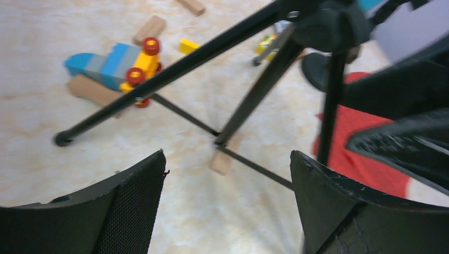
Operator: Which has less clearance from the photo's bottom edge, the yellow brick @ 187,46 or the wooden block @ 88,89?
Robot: the wooden block
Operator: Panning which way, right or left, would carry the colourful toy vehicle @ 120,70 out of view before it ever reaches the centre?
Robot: right
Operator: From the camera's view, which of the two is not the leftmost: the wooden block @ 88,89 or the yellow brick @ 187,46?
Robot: the yellow brick
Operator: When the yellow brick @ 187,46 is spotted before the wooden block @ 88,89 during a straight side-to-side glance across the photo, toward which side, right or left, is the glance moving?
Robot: left
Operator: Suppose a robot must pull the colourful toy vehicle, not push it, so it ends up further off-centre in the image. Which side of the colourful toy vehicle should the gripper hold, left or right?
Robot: left
